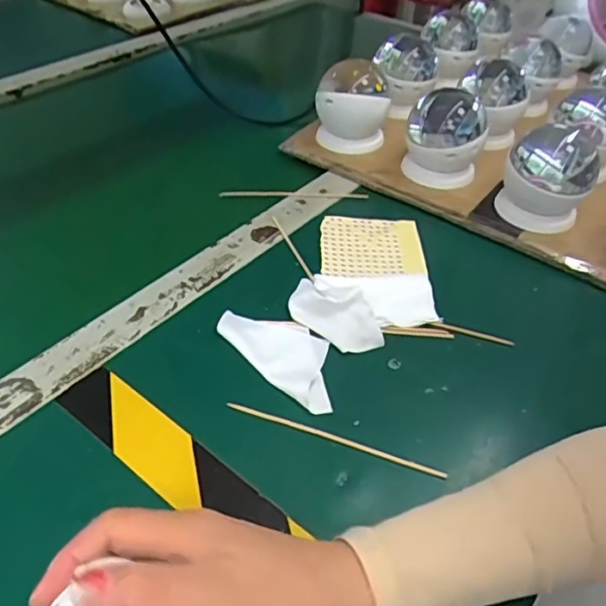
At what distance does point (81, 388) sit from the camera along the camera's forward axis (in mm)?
384

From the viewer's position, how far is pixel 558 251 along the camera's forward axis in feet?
1.708

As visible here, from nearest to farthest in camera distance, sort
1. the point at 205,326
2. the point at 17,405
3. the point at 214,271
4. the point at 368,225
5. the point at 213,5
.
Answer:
the point at 17,405
the point at 205,326
the point at 214,271
the point at 368,225
the point at 213,5

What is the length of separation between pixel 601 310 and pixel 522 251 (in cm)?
8.2

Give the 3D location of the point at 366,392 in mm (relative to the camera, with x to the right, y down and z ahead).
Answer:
(43, 61, 389)

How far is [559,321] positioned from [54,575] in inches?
16.79

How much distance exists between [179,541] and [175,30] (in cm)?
98.3

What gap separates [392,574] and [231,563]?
0.222 ft

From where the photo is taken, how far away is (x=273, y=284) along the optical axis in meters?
0.461

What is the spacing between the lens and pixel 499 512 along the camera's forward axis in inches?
10.48

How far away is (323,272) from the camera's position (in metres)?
0.485

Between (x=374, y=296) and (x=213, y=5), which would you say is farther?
(x=213, y=5)

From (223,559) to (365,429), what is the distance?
16.3 centimetres

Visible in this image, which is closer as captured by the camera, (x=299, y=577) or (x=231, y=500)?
(x=299, y=577)

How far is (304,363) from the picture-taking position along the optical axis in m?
0.401

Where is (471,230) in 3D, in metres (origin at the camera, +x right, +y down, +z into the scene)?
(0.157, -0.068, 0.531)

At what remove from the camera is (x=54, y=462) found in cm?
34.1

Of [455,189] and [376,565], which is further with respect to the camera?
[455,189]

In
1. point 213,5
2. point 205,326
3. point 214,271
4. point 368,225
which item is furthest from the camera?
point 213,5

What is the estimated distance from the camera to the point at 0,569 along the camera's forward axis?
0.969ft

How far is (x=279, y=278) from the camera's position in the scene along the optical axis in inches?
18.53

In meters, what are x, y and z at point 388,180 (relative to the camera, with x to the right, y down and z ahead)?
(0.086, -0.124, 0.575)

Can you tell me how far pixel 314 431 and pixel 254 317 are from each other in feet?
0.358
